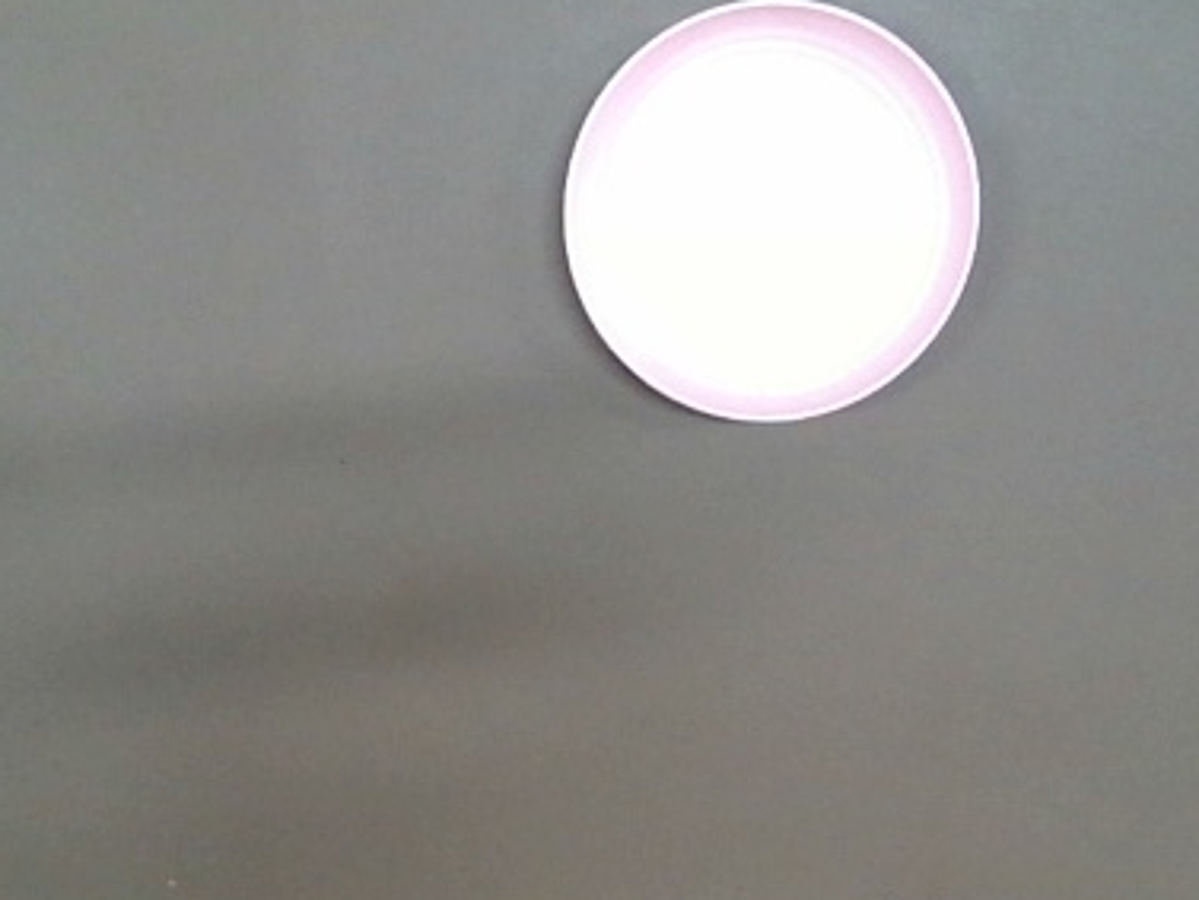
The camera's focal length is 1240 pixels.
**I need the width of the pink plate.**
around 7.7 inches

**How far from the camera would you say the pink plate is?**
around 23.1 inches

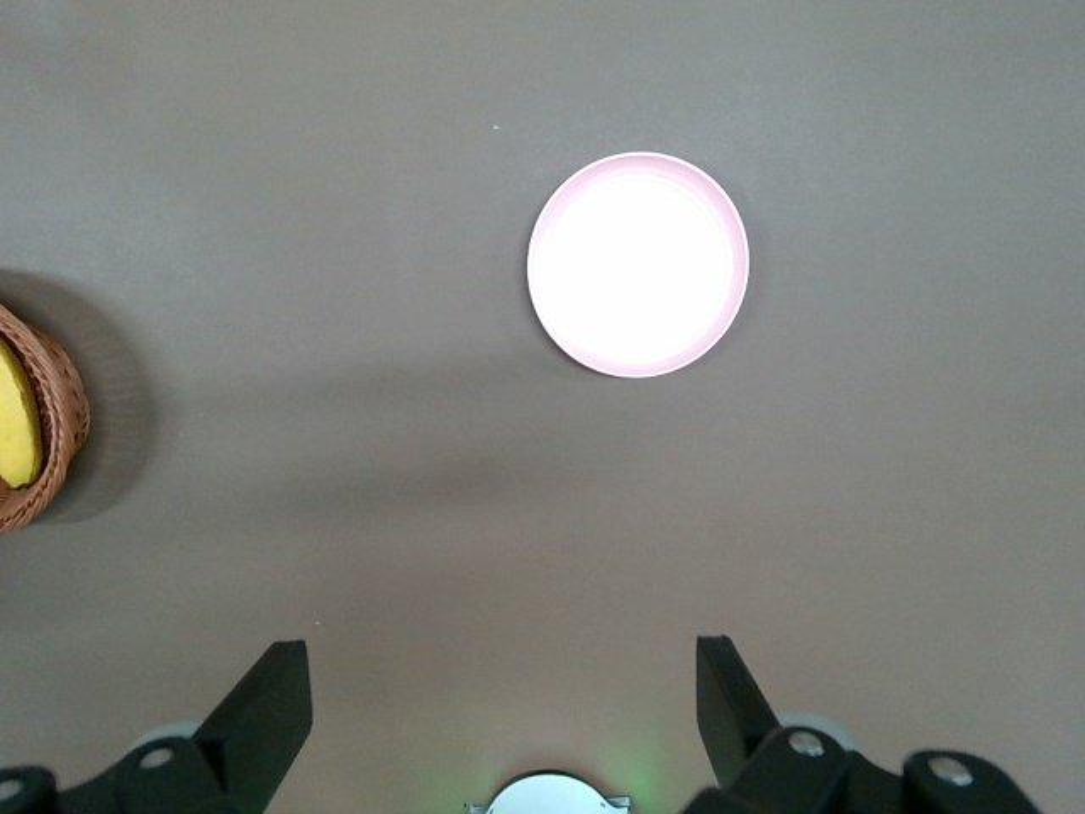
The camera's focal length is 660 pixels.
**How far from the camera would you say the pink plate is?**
around 23.2 inches

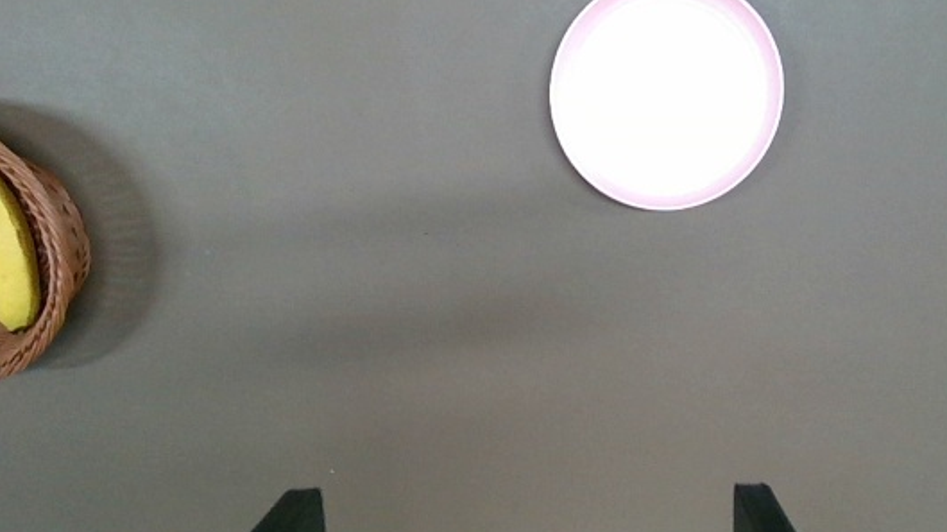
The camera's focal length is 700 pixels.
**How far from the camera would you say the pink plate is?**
around 23.2 inches

